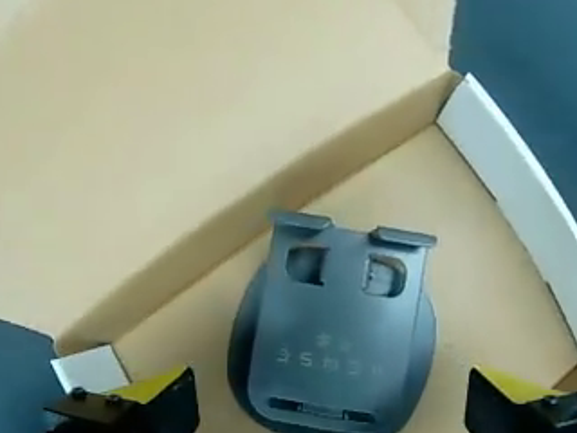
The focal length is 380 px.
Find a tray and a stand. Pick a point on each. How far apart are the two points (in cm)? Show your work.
Tray: at (543, 251), depth ~ 15.3 cm
Stand: at (332, 349), depth ~ 14.5 cm
Gap across the image ~ 10.3 cm
Depth gap = 15.3 - 14.5 = 0.8 cm
Total distance = sqrt(gap across the image**2 + depth gap**2) = sqrt(10.3**2 + 0.8**2) = 10.3 cm
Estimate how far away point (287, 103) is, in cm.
13.0
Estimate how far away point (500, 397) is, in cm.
8.7
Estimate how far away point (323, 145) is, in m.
0.13
